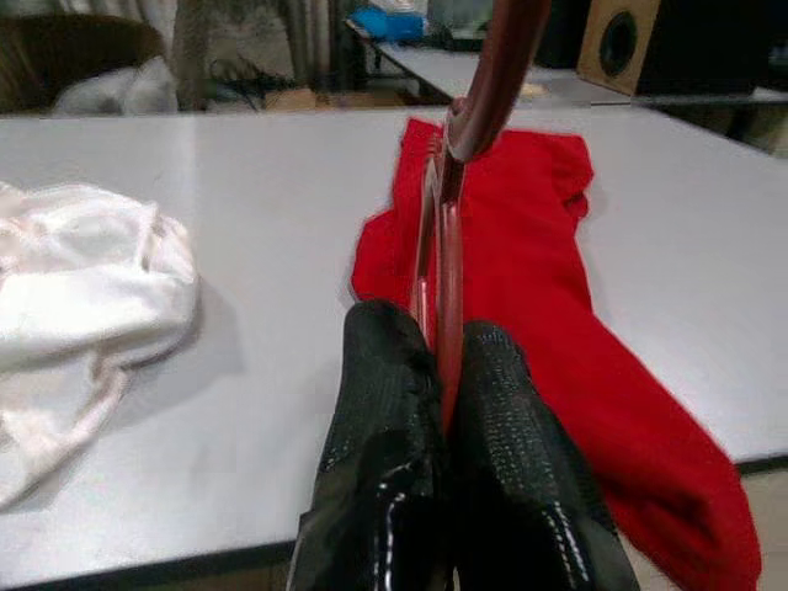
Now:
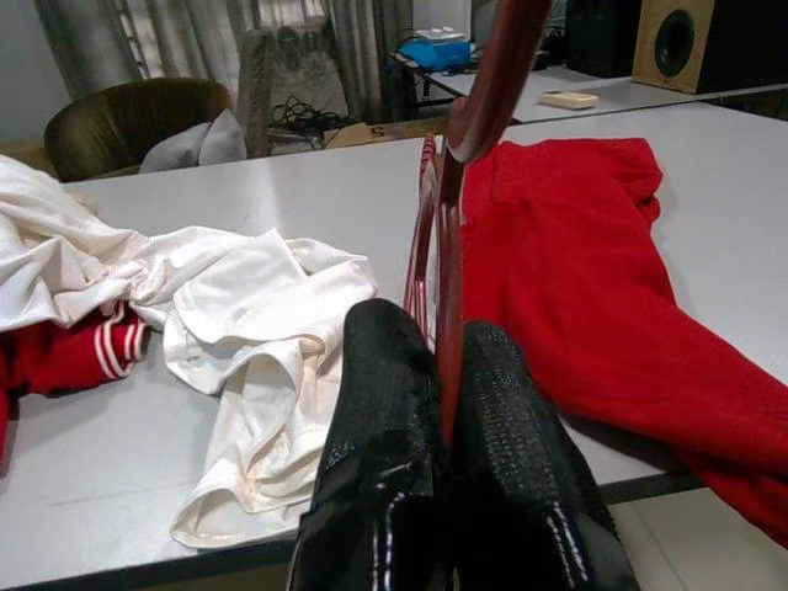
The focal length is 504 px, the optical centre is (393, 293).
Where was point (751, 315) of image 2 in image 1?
[663, 327]
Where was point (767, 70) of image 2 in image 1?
[699, 83]
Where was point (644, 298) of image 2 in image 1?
[563, 304]
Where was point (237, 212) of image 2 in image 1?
[148, 171]
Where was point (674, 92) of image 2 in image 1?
[614, 93]
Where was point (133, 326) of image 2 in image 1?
out of view
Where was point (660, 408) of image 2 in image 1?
hidden
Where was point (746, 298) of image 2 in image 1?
[660, 309]
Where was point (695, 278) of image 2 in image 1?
[615, 285]
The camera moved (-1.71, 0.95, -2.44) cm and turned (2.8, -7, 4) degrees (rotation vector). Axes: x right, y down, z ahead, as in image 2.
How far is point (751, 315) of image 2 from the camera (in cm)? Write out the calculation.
Match in image 1: (663, 327)
Lens distortion: small
Corrected for the turn = (663, 327) rotated by (-2.8, 7, -4) degrees = (752, 333)
Parallax in y = 333 - 315 = 18 px
Pixels from centre = 333 - 293 = 40 px
Depth = (focal length × move down - pixels from centre × move ahead) / parallax = (504 × 0.95 - 40 × (-2.44)) / 18 = (478.8 - (-97.6)) / 18 = 576.4 / 18 = 32.0 cm
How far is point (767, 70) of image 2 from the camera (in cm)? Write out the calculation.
Match in image 1: (699, 83)
Lens distortion: small
Corrected for the turn = (699, 83) rotated by (-2.8, 7, -4) degrees = (766, 71)
Parallax in x = 766 - 767 = -1 px, too small to triangulate
Estimated depth ≈ 88.8 cm
